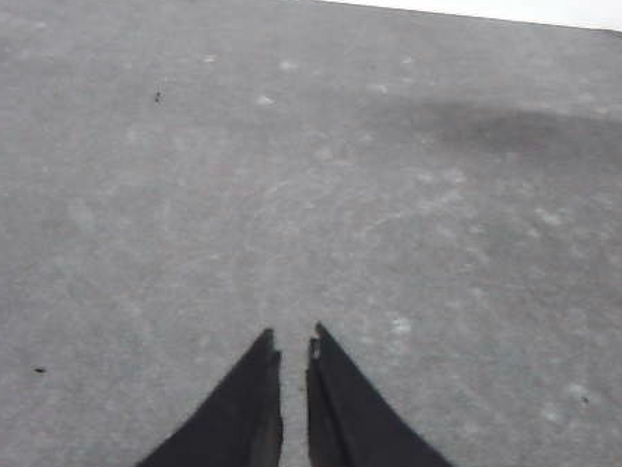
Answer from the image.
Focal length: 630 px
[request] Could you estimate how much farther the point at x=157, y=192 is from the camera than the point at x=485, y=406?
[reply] Approx. 89 millimetres.
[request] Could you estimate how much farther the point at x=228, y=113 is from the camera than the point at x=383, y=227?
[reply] Approx. 85 millimetres.
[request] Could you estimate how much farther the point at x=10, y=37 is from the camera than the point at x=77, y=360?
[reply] Approx. 245 millimetres.
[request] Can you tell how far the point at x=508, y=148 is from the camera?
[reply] Approx. 453 millimetres.
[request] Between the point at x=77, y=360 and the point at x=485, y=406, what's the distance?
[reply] Approx. 165 millimetres.
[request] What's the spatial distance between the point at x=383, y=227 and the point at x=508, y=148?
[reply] Approx. 150 millimetres.
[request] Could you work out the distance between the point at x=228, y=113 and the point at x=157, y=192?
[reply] Approx. 110 millimetres.
